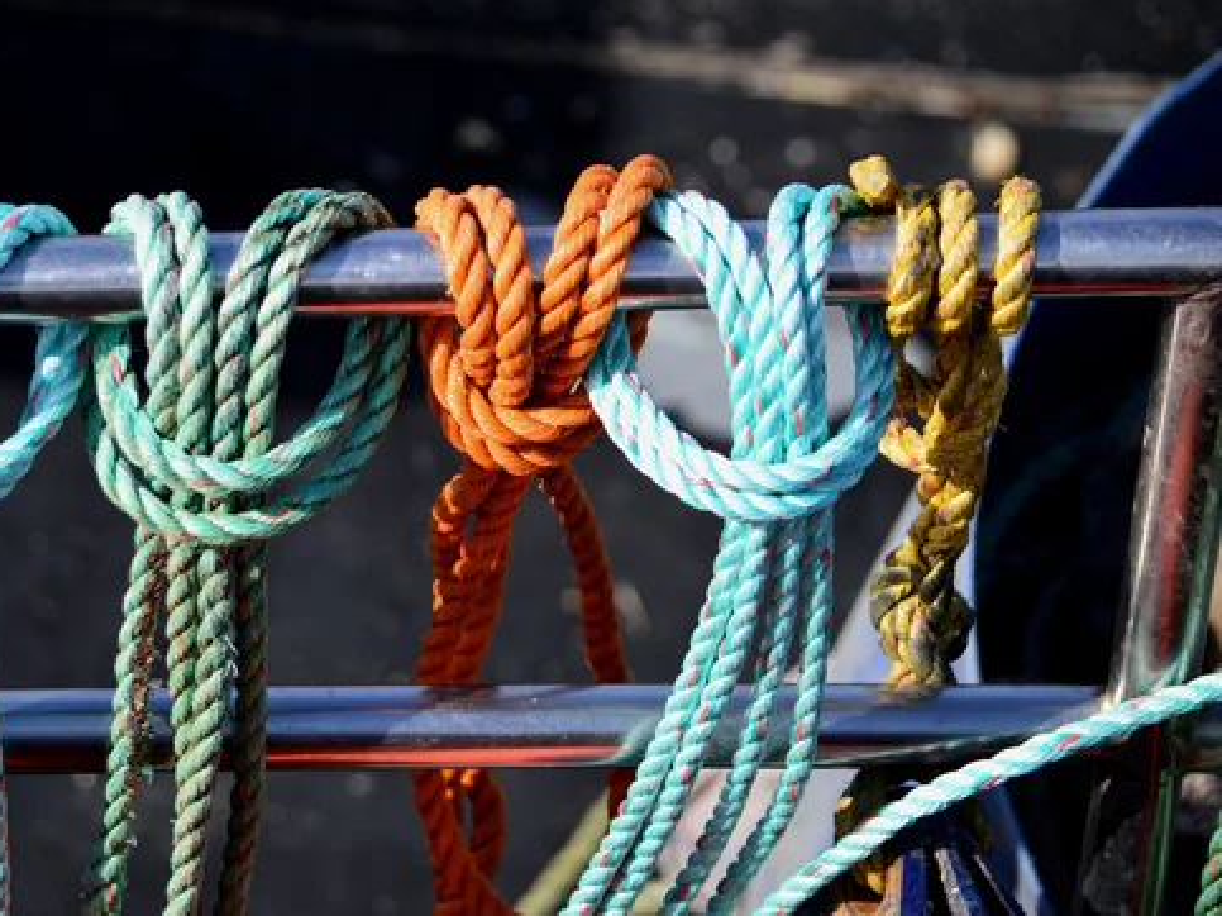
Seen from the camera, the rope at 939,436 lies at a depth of 117.4 cm.
